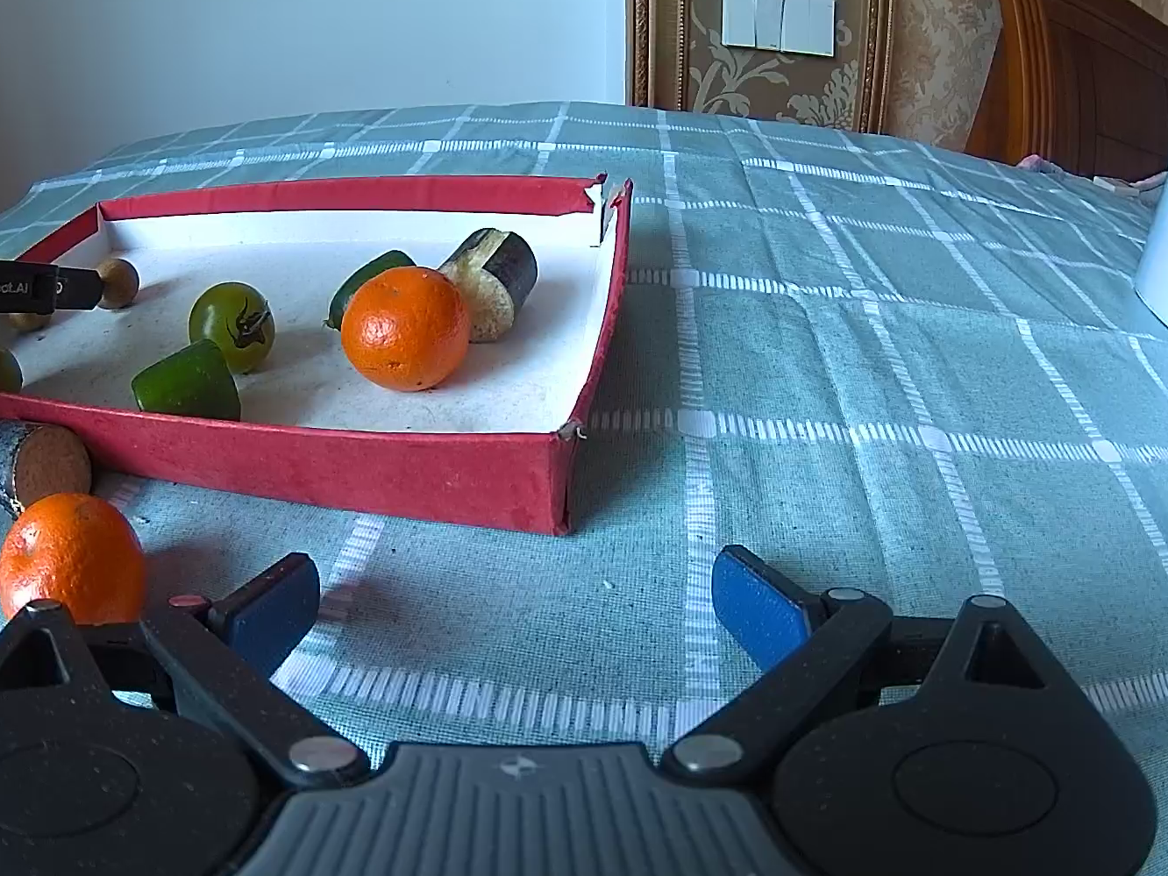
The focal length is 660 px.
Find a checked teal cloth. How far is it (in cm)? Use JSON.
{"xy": [891, 367], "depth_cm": 23.0}
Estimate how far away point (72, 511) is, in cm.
13.4
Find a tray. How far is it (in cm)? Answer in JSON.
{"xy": [481, 450], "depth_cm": 15.4}
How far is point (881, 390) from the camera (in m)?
0.217
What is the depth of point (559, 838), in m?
0.045
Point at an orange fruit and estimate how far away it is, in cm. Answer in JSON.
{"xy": [403, 331], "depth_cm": 20.6}
